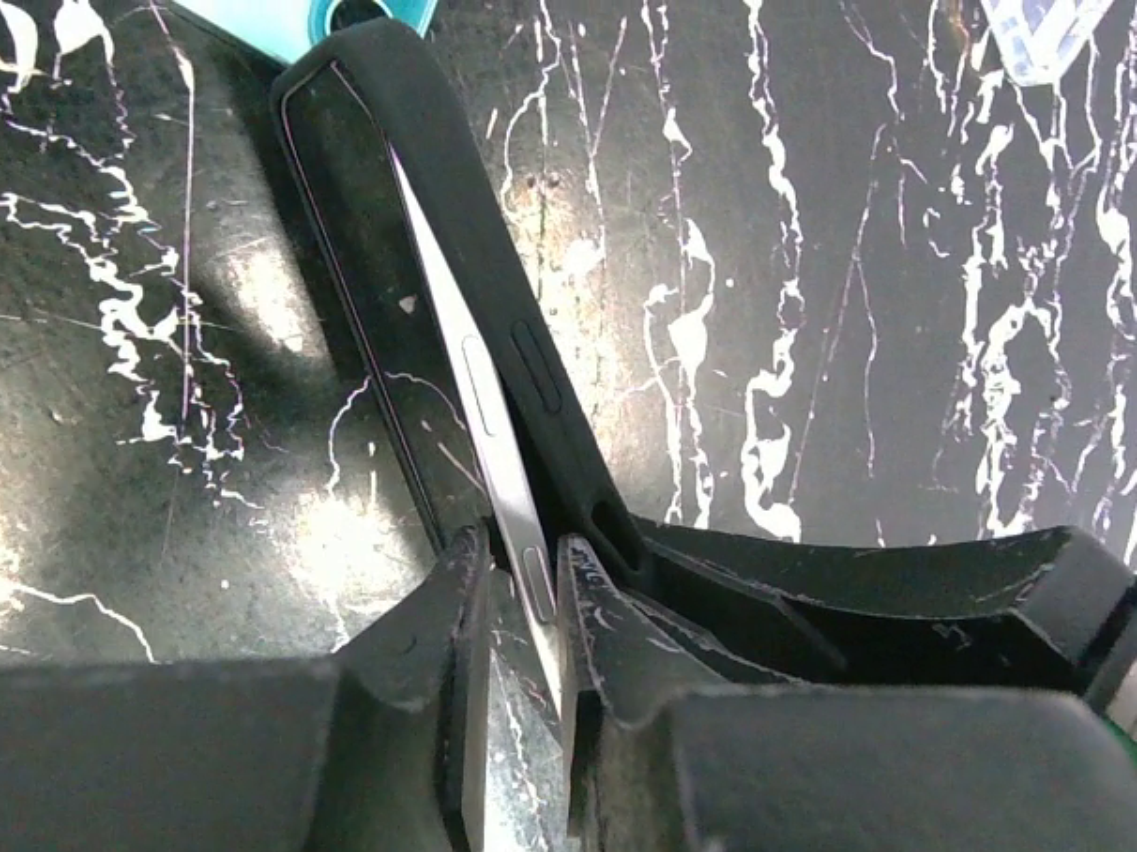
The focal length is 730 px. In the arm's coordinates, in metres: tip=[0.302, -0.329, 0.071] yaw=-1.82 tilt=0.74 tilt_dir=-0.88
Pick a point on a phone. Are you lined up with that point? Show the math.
Phone: at (483, 402)
Going straight down, the gripper lands at: (530, 552)
Gap right in the image ≈ -0.015 m
Gap up in the image ≈ 0.034 m
Image right, in the arm's axes = (cos(yaw), sin(yaw)) = (cos(-1.82), sin(-1.82)) = (-0.247, -0.969)
Image up, in the arm's axes = (-sin(yaw), cos(yaw)) = (0.969, -0.247)
Move = gap right · image right + gap up · image up = -0.015 · (-0.247, -0.969) + 0.034 · (0.969, -0.247) = (0.037, 0.006) m
Target = tip + move = (0.302, -0.329) + (0.037, 0.006) = (0.339, -0.323) m
Length of the move = √(0.037² + 0.006²) = 0.037 m
Lined up (within 0.02 m)? 0.037 ≥ 0.02, so no
